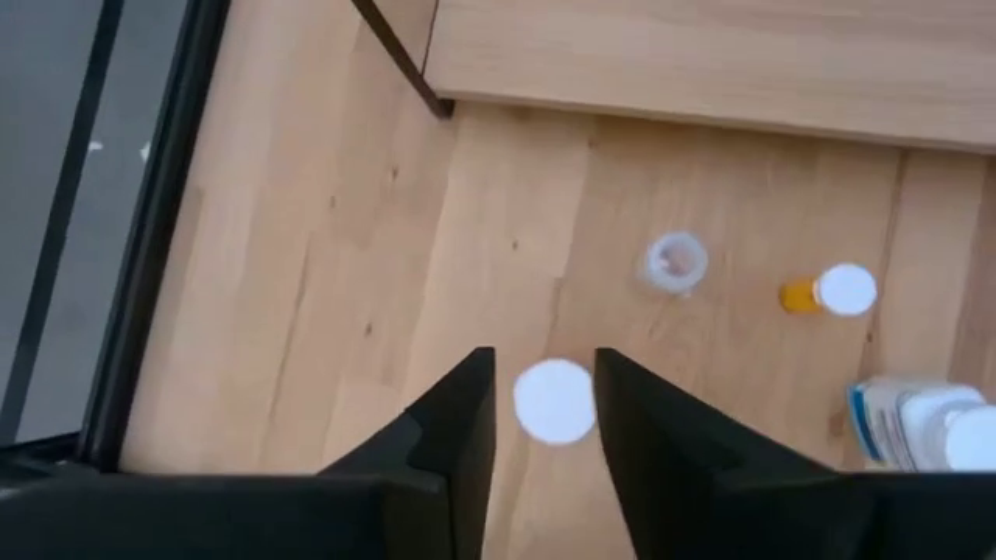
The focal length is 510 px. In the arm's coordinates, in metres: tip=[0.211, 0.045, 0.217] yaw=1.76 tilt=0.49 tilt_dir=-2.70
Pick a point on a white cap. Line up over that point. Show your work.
White cap: at (845, 285)
Spot straight below the gripper: (564, 354)
Offset right in the picture ≈ 0.144 m
Offset up in the picture ≈ 0.036 m
Picture right, in the arm's axes = (cos(yaw), sin(yaw)) = (cos(1.76), sin(1.76)) = (-0.188, 0.982)
Picture up, in the arm's axes = (-sin(yaw), cos(yaw)) = (-0.982, -0.188)
Move = offset right × picture right + offset up × picture up = 0.144 × (-0.188, 0.982) + 0.036 × (-0.982, -0.188) = (-0.062, 0.135) m
Goal = tip + move = (0.211, 0.045) + (-0.062, 0.135) = (0.149, 0.180) m
Distance to move = √((-0.062)² + 0.135²) = 0.149 m
Lined up already (within 0.02 m)? 0.149 ≥ 0.02, so no
